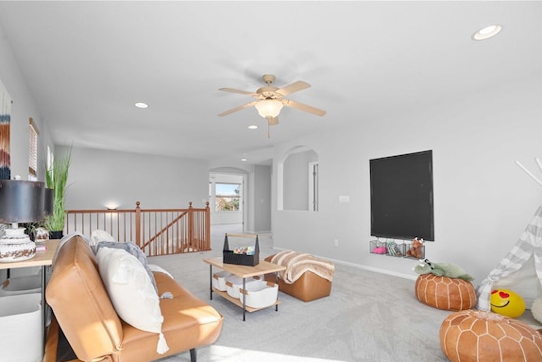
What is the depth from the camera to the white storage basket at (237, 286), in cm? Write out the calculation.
Edge pixels: (225, 285), (263, 287)
True size parallel to the image plane ≈ 39.9 cm
Apparent size = √((263 - 225)² + (287 - 285)²) = 38 px
Focal length ≈ 290 px
Distance = focal length · true size / apparent size = 290 · 39.9 / 38 = 304.5 cm
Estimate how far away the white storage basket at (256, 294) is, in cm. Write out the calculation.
Edge pixels: (239, 294), (277, 294)
True size parallel to the image plane ≈ 36.9 cm
Apparent size = 277 - 239 = 38 px
Distance = focal length · true size / apparent size = 290 · 36.9 / 38 = 281.6 cm
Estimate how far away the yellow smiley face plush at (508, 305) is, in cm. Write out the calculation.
Edge pixels: (489, 303), (525, 303)
True size parallel to the image plane ≈ 34.9 cm
Apparent size = 525 - 489 = 36 px
Distance = focal length · true size / apparent size = 290 · 34.9 / 36 = 281.1 cm
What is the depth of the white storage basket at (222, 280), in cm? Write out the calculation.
Edge pixels: (221, 271), (221, 291)
True size parallel to the image plane ≈ 22.2 cm
Apparent size = 291 - 271 = 20 px
Distance = focal length · true size / apparent size = 290 · 22.2 / 20 = 321.9 cm
